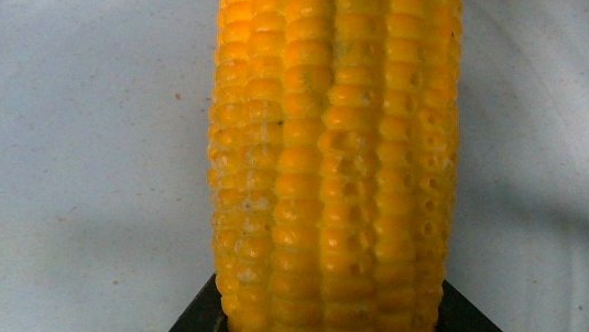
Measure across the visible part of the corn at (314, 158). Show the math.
True size ≈ 4.2 cm
Edges: (209, 155), (455, 163)
Size in the image = √((455 - 209)² + (163 - 155)²) = 246 px
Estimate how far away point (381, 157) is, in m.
0.068
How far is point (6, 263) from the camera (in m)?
0.114
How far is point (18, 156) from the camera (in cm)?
11.5
